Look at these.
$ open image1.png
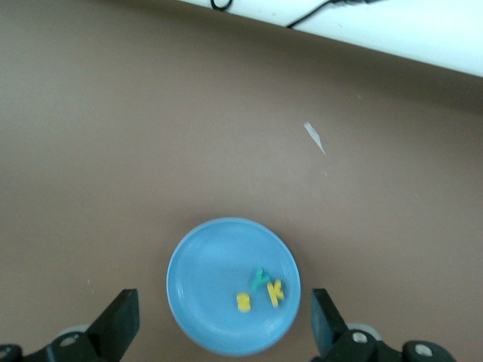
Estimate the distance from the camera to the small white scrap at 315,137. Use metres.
0.444
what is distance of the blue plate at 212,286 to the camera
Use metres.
0.445
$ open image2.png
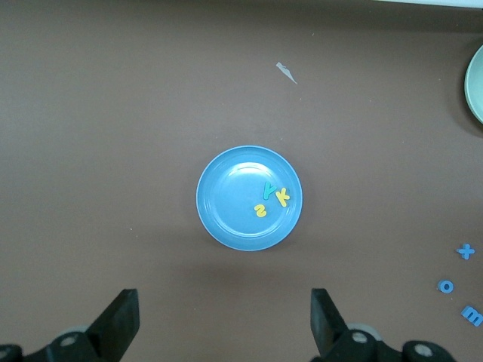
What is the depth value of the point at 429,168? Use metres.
0.564
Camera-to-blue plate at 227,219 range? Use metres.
0.562
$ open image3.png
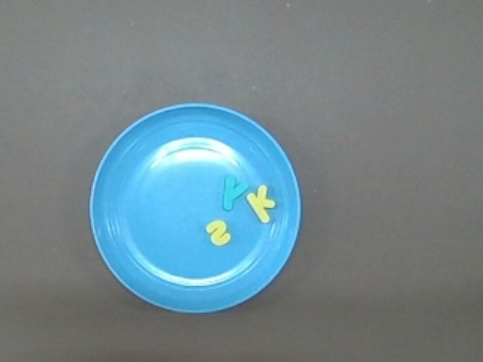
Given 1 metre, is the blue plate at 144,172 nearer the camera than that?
yes
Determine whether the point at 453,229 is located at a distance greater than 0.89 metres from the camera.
no
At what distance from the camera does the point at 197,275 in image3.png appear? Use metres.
0.559
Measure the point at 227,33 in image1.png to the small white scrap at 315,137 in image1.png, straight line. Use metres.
0.218
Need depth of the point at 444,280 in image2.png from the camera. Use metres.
0.568
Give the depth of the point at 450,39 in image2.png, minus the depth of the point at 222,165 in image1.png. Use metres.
0.100
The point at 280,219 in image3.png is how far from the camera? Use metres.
0.561
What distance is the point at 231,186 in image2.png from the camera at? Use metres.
0.562
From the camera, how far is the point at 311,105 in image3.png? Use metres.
0.579
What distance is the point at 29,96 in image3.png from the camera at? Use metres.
0.553
